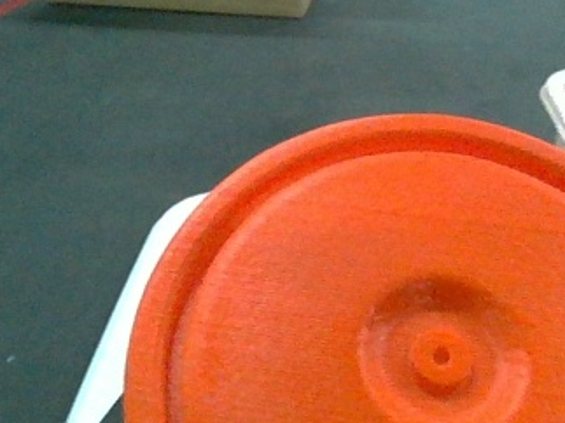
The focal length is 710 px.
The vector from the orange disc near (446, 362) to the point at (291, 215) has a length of 1.9 centimetres.
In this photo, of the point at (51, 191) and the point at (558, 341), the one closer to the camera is the point at (558, 341).
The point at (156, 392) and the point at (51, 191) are 62.0 centimetres apart.
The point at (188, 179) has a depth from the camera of 67.6 centimetres.
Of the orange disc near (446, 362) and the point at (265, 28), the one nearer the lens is the orange disc near (446, 362).
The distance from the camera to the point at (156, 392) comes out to 6.4 centimetres.
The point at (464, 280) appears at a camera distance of 6.4 centimetres.
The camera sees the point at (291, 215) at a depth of 6.6 centimetres.
